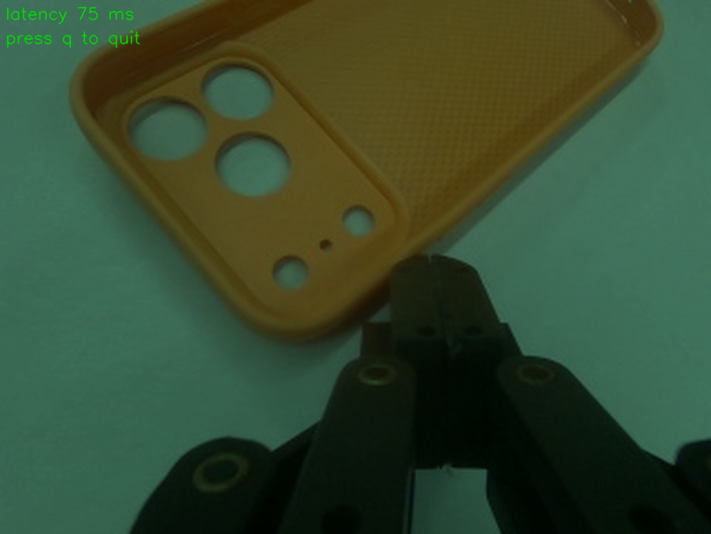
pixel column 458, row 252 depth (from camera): 0.12 m
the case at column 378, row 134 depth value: 0.12 m
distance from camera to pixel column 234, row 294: 0.10 m
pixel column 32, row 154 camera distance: 0.11 m
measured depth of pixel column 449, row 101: 0.13 m
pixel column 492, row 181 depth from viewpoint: 0.12 m
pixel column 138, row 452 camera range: 0.10 m
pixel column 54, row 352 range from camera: 0.10 m
